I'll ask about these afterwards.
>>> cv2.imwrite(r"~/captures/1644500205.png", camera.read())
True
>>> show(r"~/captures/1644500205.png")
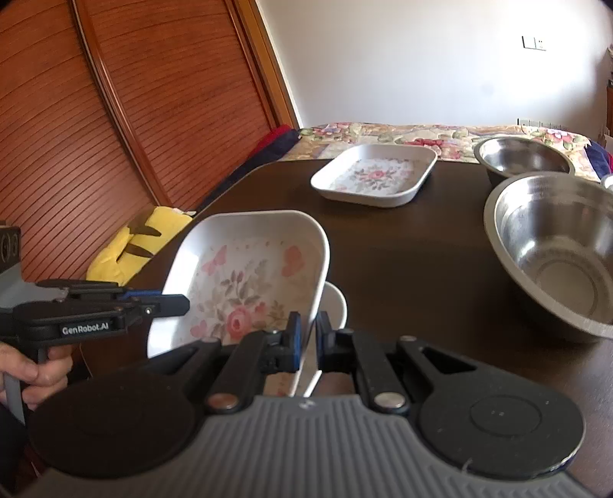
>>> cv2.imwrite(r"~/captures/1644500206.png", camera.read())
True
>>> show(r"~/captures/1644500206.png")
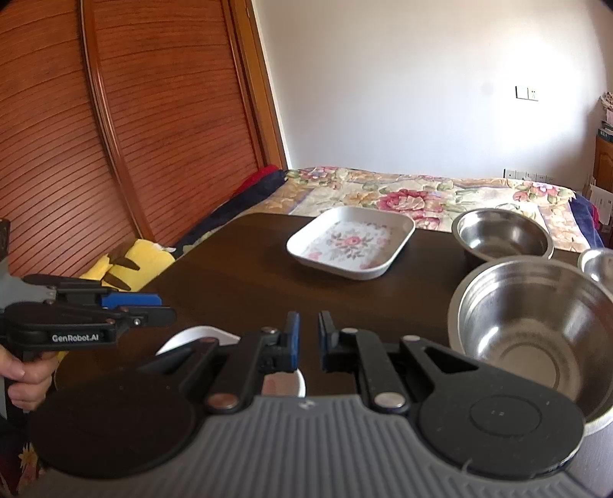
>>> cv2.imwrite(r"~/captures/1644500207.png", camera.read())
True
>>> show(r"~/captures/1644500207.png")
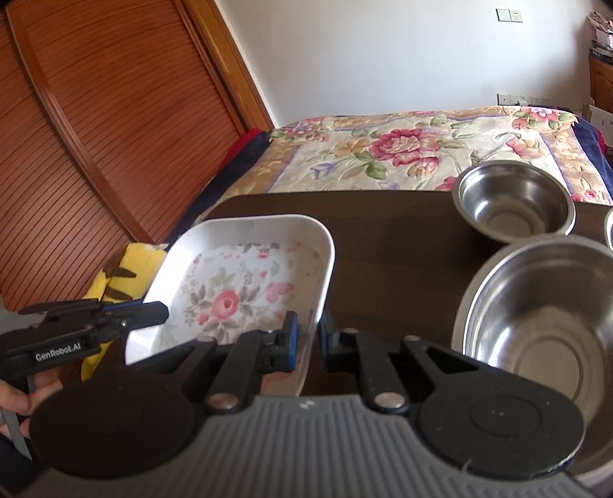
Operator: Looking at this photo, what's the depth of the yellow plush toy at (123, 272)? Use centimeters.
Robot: 60.3
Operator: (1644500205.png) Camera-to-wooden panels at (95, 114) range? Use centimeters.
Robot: 60.9
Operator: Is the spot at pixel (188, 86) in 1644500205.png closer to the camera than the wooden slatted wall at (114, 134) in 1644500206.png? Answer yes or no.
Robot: No
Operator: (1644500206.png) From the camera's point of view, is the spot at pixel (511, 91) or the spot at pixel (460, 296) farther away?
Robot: spot at pixel (511, 91)
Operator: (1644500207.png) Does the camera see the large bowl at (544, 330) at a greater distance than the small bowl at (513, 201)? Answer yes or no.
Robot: No
